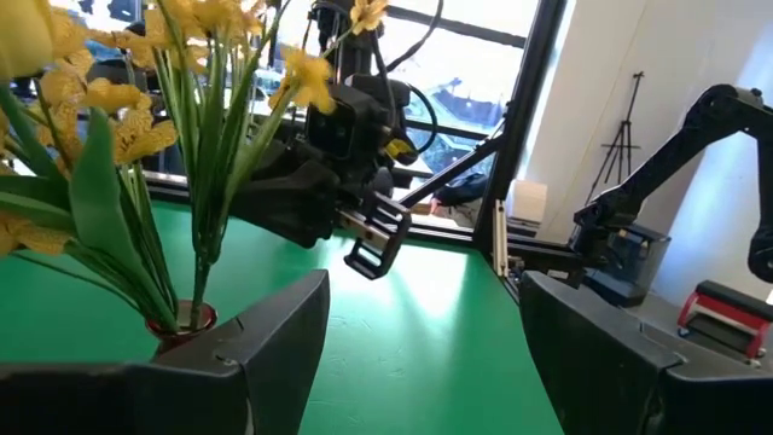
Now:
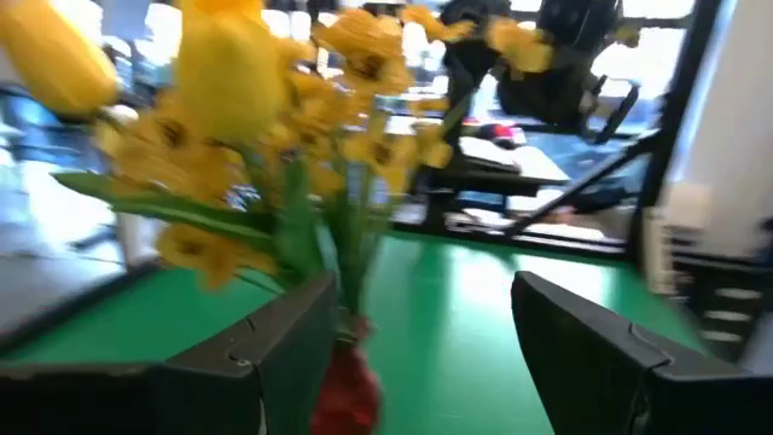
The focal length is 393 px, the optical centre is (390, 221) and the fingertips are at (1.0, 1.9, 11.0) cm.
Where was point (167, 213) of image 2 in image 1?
out of view
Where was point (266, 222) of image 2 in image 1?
[61, 194]
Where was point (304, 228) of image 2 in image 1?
[113, 202]
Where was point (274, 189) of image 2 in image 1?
[64, 150]
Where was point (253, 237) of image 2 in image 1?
[39, 211]
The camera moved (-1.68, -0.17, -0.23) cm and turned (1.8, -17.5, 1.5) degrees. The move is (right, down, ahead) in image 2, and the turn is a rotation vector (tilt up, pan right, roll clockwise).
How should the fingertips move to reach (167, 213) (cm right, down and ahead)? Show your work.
Same point in image 1: out of view, so can't triangulate
Depth ≈ 15.8 cm
Right of the camera = (x − centre x) × depth / focal length = (167 − 390) × 15.8 / 393 = -9.0 cm
Down from the camera = (y − centre y) × depth / focal length = (213 − 221) × 15.8 / 393 = -0.3 cm
From the fingertips = (right, down, depth) − fingertips = (-9.0, -0.3, 15.8) − (1.0, 1.9, 11.0) = (-10.0, -2.2, 4.8) cm
Between the fingers? no
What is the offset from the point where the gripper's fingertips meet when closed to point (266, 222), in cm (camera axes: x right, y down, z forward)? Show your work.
Same point in image 1: (61, 194)
Lens distortion: small
With the camera's turn undone = (61, 194) rotated by (-1.8, 17.5, -1.5) degrees = (228, 216)
Parallax in x = 228 − 266 = -38 px
Pixels from centre = 228 − 390 = -162 px
Depth = (focal length × move right − pixels from centre × move ahead) / parallax = (393 × (-1.68) − (-162) × (-0.23)) / (-38) = (-660.24 − 37.26) / (-38) = -697.5 / (-38) = 18.4 cm
Right of the camera = (x − centre x) × depth / focal length = (266 − 390) × 18.4 / 393 = -5.8 cm
Down from the camera = (y − centre y) × depth / focal length = (222 − 221) × 18.4 / 393 = 0.0 cm
From the fingertips = (right, down, depth) − fingertips = (-5.8, 0.0, 18.4) − (1.0, 1.9, 11.0) = (-6.8, -1.9, 7.4) cm
Between the fingers? no
